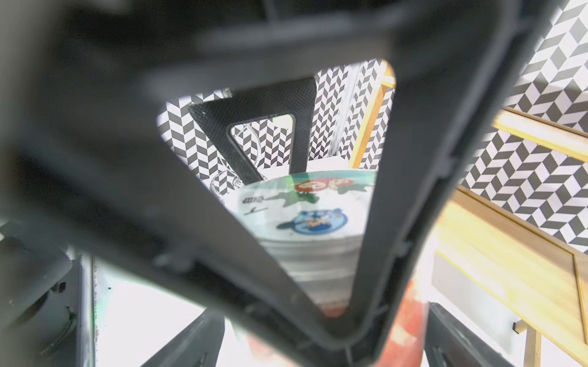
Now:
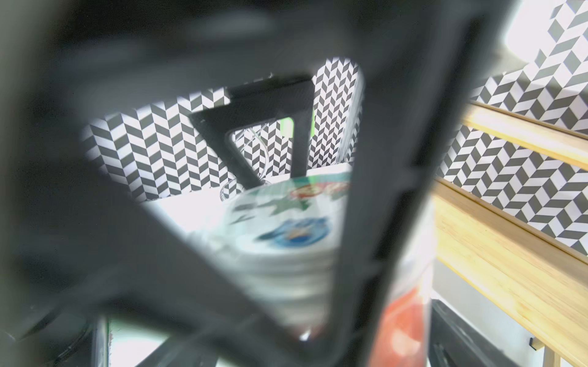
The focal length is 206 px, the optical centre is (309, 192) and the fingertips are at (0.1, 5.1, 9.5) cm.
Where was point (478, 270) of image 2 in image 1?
[469, 257]
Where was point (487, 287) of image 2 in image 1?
[478, 273]
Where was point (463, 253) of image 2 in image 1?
[454, 241]
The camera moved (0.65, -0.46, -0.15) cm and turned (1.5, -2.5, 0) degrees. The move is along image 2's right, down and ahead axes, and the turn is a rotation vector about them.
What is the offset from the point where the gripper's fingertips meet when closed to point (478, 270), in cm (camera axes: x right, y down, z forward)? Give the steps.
Same point in image 1: (469, 257)
Lens distortion: small
Corrected for the turn = (469, 257) rotated by (-1.5, 2.5, 0) degrees = (485, 265)
Shift in x = 485 - 478 = 7 px, too small to triangulate
Depth ≈ 23.7 cm
Right of the camera ≈ 19.4 cm
Down from the camera ≈ 8.4 cm
From the fingertips = (right, down, depth) - fingertips = (19.4, 8.4, 23.7) - (0.1, 5.1, 9.5) = (19.3, 3.3, 14.2) cm
Between the fingers? no
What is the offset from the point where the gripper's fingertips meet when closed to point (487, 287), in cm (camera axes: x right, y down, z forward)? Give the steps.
Same point in image 1: (478, 273)
Lens distortion: small
Corrected for the turn = (478, 273) rotated by (-1.5, 2.5, 0) degrees = (496, 283)
Shift in x = 496 - 487 = 9 px, too small to triangulate
Depth ≈ 21.7 cm
Right of the camera ≈ 18.7 cm
Down from the camera ≈ 9.4 cm
From the fingertips = (right, down, depth) - fingertips = (18.7, 9.4, 21.7) - (0.1, 5.1, 9.5) = (18.6, 4.3, 12.2) cm
Between the fingers? no
